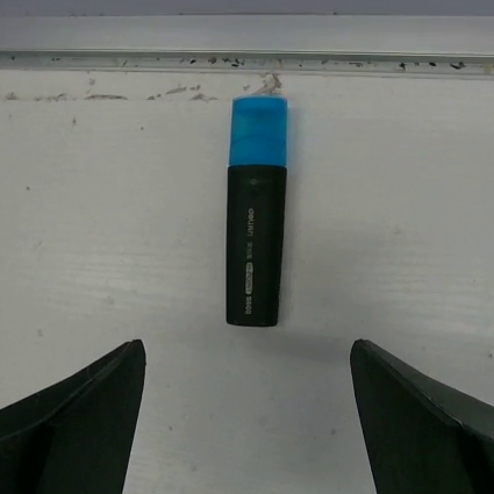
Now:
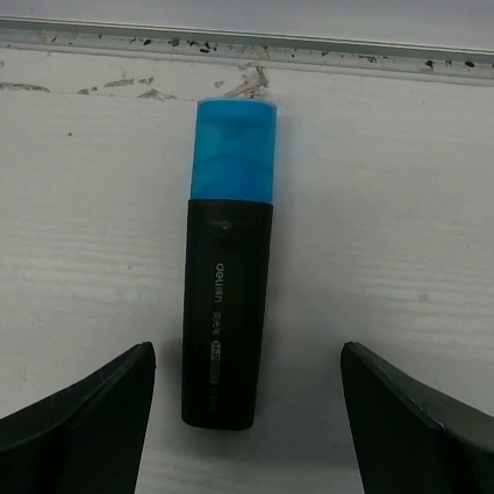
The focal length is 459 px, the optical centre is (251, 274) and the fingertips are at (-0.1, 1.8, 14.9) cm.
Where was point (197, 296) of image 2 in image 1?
[235, 233]
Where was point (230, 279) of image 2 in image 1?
[258, 219]
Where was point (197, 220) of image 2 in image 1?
[234, 179]
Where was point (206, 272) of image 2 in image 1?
[241, 215]
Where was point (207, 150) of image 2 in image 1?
[240, 132]
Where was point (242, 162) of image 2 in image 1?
[264, 138]
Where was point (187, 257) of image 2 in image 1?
[228, 208]
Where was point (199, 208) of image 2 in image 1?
[235, 171]
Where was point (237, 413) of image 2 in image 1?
[266, 315]
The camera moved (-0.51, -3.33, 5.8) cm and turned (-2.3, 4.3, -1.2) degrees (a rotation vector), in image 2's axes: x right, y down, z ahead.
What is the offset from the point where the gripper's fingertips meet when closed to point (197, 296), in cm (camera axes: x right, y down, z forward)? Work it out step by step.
In image 1: (235, 233)
Lens distortion: small
With the camera's turn undone = (235, 233) rotated by (2.3, -4.3, 1.2) degrees = (201, 213)
Parallax in y = 213 - 296 = -83 px
Pixels from centre = 213 - 274 = -61 px
Depth = (focal length * move down - pixels from centre * move ahead) / parallax = (459 * (-3.33) - (-61) * 5.8) / (-83) = (-1528.47 - (-353.8)) / (-83) = -1174.67 / (-83) = 14.2 cm
Right of the camera = (x - centre x) * depth / focal length = (197 - 251) * 14.2 / 459 = -1.7 cm
Down from the camera = (y - centre y) * depth / focal length = (296 - 274) * 14.2 / 459 = 0.7 cm
Offset = (right, down, depth) - fingertips = (-1.7, 0.7, 14.2) - (-0.1, 1.8, 14.9) = (-1.6, -1.1, -0.7) cm
Between the fingers? maybe
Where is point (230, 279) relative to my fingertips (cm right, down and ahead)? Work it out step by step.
In image 1: (258, 219)
Lens distortion: small
With the camera's turn undone = (258, 219) rotated by (2.3, -4.3, 1.2) degrees = (225, 200)
Parallax in y = 200 - 279 = -79 px
Pixels from centre = 200 - 274 = -74 px
Depth = (focal length * move down - pixels from centre * move ahead) / parallax = (459 * (-3.33) - (-74) * 5.8) / (-79) = (-1528.47 - (-429.2)) / (-79) = -1099.27 / (-79) = 13.9 cm
Right of the camera = (x - centre x) * depth / focal length = (230 - 251) * 13.9 / 459 = -0.6 cm
Down from the camera = (y - centre y) * depth / focal length = (279 - 274) * 13.9 / 459 = 0.2 cm
Offset = (right, down, depth) - fingertips = (-0.6, 0.2, 13.9) - (-0.1, 1.8, 14.9) = (-0.5, -1.6, -1.0) cm
Between the fingers? no
